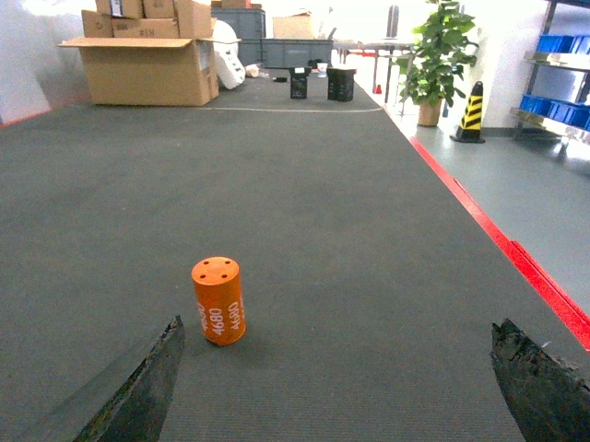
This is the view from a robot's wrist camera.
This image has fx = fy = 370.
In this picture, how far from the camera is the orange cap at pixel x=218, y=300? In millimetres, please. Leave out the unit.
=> 341
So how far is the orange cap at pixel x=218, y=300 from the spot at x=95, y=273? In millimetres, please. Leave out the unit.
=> 237
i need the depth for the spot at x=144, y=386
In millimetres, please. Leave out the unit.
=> 78
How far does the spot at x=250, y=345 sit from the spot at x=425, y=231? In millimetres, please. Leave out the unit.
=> 350
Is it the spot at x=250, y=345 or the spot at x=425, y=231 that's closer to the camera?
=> spot at x=250, y=345
